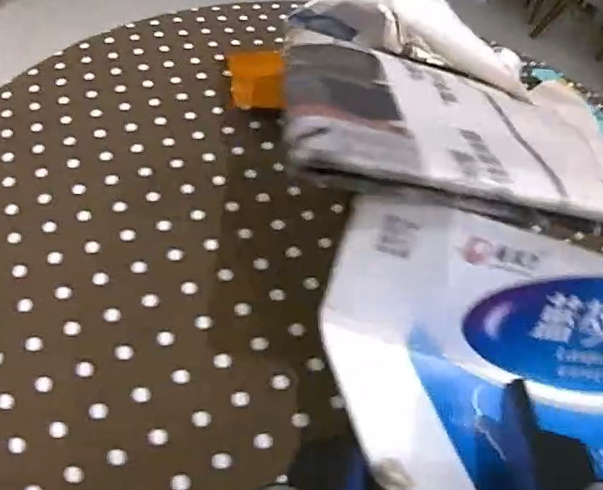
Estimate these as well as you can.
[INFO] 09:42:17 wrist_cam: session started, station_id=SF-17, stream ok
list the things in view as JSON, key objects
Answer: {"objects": ["round table with white-dotted brown top", "blue and white box", "folded newspaper", "small orange object", "dark gripper parts at bottom edge"]}
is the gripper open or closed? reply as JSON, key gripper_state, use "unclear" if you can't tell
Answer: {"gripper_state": "unclear"}
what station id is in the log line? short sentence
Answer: The station id is SF-17.
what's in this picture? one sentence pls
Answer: A wrist-camera view of a round table with a brown, white-dotted top, with a blue and white box, a folded newspaper and a small orange object on it.
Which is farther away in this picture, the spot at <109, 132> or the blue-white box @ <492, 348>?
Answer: Looks like the spot at <109, 132>.
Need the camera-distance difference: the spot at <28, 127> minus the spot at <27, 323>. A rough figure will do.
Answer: The spot at <28, 127> is farther by 4 cm.
